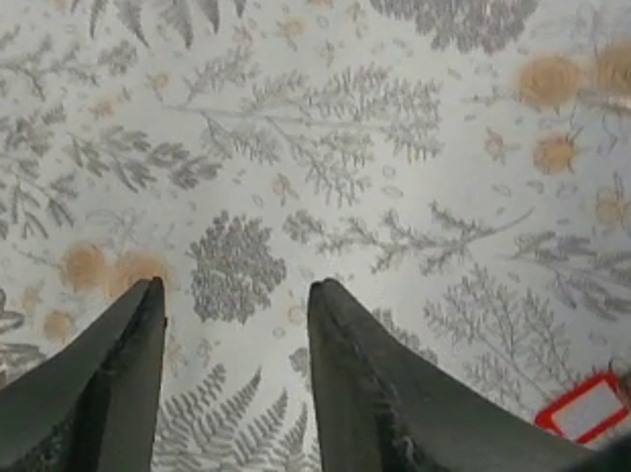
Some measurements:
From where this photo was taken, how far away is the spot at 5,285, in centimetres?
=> 48.1
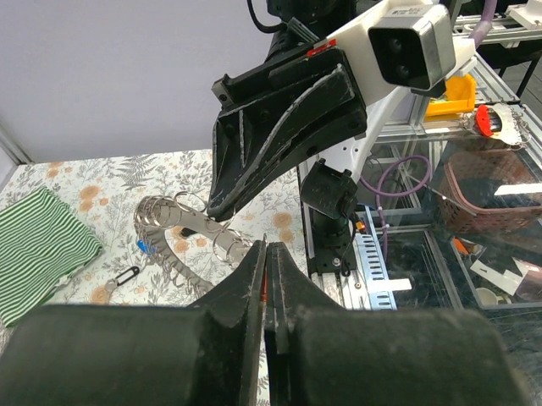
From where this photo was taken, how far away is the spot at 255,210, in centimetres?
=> 67.5
